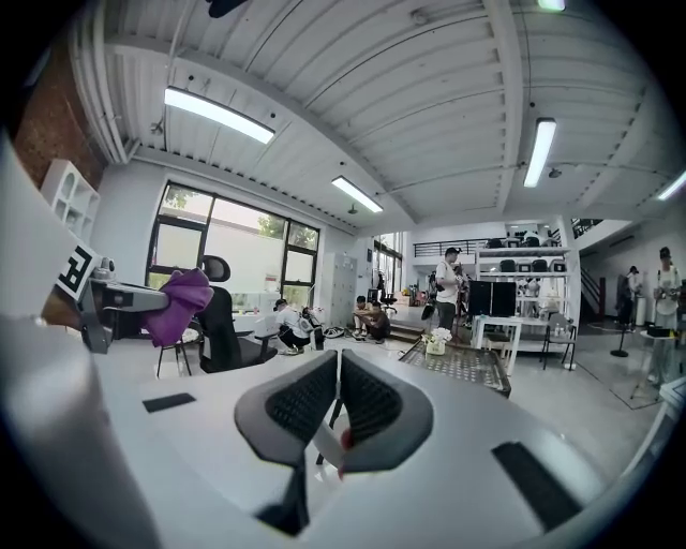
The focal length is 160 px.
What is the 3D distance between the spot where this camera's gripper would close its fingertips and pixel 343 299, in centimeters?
393.6

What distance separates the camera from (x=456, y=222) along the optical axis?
3191 millimetres

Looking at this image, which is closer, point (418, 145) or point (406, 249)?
point (418, 145)

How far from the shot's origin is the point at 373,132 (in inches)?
62.12

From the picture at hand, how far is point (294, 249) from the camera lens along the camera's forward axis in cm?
380.7

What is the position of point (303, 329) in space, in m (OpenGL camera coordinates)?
(-0.557, -0.810, -2.173)

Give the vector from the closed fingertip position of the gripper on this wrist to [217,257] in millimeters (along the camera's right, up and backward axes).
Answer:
(-826, 147, -803)

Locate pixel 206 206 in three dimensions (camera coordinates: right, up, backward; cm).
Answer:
(-257.2, 123.3, -238.4)

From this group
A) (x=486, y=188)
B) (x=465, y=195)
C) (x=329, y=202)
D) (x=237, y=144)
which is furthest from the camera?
(x=329, y=202)

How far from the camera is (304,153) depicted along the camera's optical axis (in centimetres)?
200.2

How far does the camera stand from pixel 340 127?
153.3 cm

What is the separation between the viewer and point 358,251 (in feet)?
16.90

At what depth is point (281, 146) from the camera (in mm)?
1828

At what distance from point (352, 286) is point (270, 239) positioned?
232.6cm

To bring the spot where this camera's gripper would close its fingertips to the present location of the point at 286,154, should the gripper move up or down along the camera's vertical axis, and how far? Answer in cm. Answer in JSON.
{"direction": "up", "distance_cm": 177.3}

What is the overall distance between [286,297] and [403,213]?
3275 mm

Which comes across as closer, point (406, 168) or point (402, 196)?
point (406, 168)

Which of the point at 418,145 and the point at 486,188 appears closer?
the point at 418,145

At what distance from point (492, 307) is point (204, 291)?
2.85 m

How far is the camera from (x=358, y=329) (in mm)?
3495

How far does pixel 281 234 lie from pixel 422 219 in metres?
3.44

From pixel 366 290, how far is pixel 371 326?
6.384 feet

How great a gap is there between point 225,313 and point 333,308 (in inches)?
117.62

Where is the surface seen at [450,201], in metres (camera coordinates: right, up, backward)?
(2.182, 1.448, -2.801)

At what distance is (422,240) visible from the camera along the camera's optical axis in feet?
15.86

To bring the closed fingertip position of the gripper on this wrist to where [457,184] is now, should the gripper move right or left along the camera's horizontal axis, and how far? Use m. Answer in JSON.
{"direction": "right", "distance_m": 1.970}

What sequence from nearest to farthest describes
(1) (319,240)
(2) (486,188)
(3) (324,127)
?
(3) (324,127)
(2) (486,188)
(1) (319,240)
